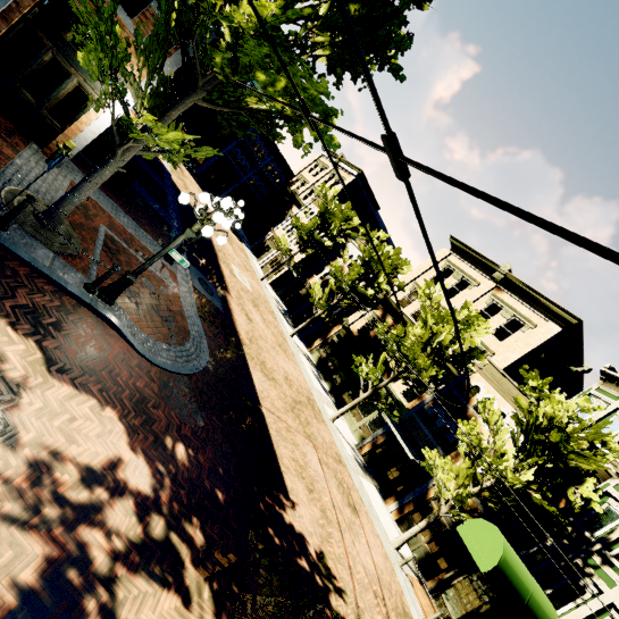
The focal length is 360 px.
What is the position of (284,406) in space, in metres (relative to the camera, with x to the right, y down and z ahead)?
(-1.11, 4.22, 15.76)

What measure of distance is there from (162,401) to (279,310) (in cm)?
2326

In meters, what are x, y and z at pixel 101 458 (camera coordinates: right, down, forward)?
(-3.29, 2.35, 5.60)

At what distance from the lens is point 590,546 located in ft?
48.3

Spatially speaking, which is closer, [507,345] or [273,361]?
[273,361]

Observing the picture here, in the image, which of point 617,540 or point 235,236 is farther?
point 235,236

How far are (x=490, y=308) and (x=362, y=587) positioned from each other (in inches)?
774

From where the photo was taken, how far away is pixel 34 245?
7.21 meters

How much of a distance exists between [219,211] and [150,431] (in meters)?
4.75

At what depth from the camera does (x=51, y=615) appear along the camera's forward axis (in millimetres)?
3777

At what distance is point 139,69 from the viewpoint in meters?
7.49

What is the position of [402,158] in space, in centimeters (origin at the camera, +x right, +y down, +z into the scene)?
(45, -73, 178)

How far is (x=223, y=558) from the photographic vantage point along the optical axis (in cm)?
664

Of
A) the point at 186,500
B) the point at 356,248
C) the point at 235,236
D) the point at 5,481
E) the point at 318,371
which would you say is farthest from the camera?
the point at 235,236

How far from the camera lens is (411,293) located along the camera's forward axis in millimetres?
29271

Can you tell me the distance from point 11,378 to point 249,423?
730 cm

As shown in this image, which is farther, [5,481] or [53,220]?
[53,220]

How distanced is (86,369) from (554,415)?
54.0ft

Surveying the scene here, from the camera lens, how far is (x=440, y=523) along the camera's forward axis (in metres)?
18.8

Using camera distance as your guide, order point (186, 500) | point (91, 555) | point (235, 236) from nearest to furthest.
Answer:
1. point (91, 555)
2. point (186, 500)
3. point (235, 236)

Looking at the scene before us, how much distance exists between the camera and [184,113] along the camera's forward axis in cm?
4019

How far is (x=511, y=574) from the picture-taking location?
1242 cm

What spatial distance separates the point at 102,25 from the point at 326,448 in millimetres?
16823
